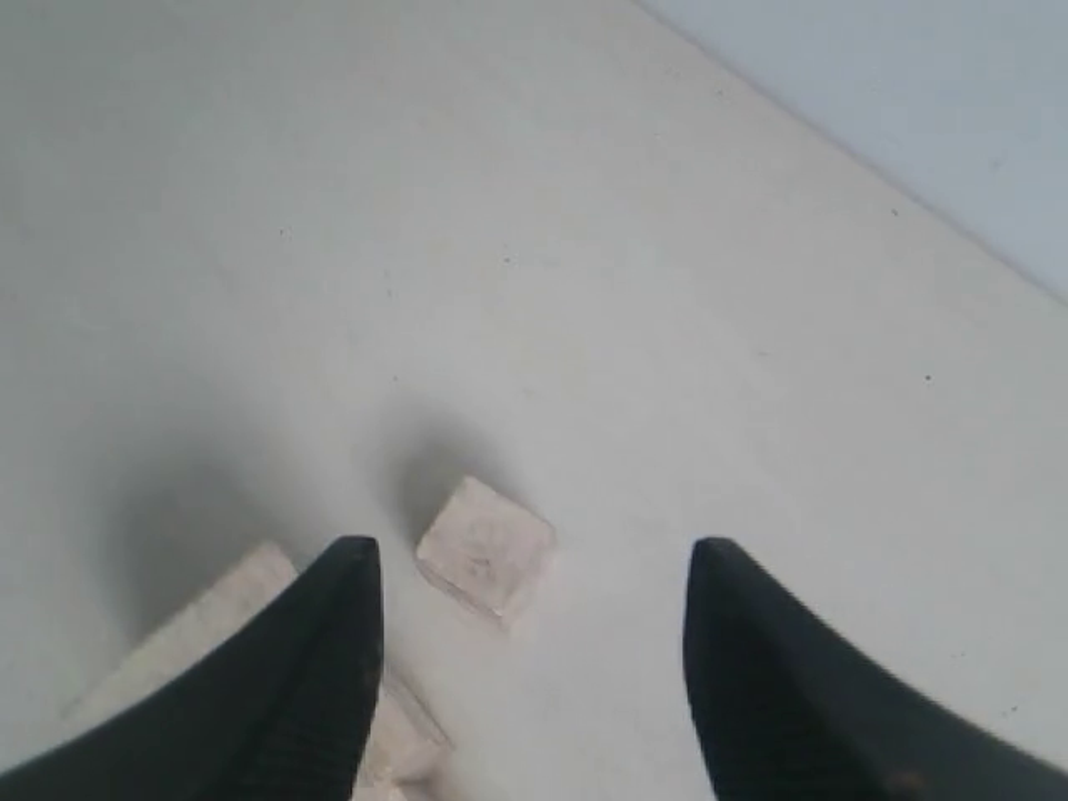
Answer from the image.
The width of the smallest cube at pixel (484,551) is 4.4 cm.
